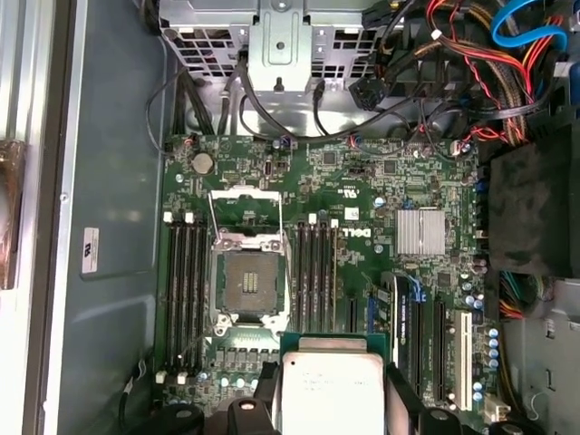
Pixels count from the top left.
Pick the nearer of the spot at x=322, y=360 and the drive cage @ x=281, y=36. The spot at x=322, y=360
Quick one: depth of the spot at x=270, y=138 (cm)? Approx. 33.6 cm
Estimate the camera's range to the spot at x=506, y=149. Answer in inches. Approx. 12.0 in
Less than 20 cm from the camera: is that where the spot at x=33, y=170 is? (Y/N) N
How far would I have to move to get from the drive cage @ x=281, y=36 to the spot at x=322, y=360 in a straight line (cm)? Approx. 23.6 cm
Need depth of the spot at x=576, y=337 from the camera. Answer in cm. Approx. 24.9 cm
